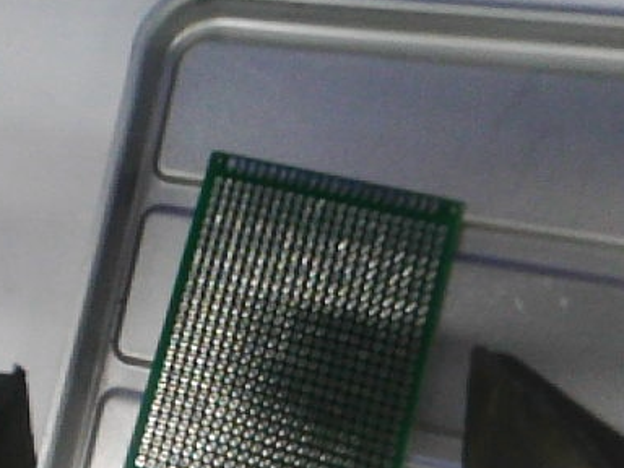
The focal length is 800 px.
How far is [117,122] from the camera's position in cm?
19.3

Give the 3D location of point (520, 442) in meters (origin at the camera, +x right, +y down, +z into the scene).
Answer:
(0.024, 0.025, 0.100)

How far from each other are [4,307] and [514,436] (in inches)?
5.50

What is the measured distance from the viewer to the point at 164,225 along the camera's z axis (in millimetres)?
192

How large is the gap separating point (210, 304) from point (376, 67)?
0.07 metres

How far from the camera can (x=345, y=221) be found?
0.19 meters

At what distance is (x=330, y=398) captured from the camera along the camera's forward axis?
0.587 feet

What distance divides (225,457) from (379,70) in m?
0.10

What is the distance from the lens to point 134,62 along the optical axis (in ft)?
0.64

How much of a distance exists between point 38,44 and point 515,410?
0.16m

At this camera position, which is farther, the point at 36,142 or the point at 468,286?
the point at 36,142

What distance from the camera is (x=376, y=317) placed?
181 mm

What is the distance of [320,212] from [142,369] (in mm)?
56

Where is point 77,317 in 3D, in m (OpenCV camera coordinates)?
(-0.055, 0.020, 0.185)

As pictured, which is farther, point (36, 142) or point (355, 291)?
point (36, 142)

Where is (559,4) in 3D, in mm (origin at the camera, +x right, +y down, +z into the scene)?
(56, -53, 189)

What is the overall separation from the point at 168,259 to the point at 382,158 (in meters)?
0.06

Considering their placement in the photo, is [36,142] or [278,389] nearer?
[278,389]

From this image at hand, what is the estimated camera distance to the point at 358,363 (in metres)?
0.18

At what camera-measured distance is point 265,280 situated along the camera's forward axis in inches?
7.31

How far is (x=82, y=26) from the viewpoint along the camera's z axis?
20.7 centimetres
